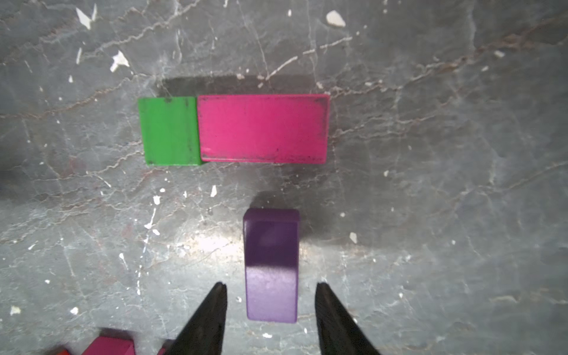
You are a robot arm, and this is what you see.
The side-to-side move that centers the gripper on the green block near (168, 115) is 5.0 centimeters left.
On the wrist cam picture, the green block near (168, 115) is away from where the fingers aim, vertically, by 7.1 centimeters up.
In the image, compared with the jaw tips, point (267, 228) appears higher.
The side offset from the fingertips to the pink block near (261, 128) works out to 0.7 centimeters left.
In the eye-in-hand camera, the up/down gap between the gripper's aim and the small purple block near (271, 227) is 2.4 centimeters up.
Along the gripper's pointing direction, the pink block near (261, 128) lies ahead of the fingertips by 2.9 centimeters.
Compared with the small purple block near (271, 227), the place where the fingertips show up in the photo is lower.
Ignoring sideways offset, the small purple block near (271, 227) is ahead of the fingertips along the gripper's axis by 1.5 centimeters.
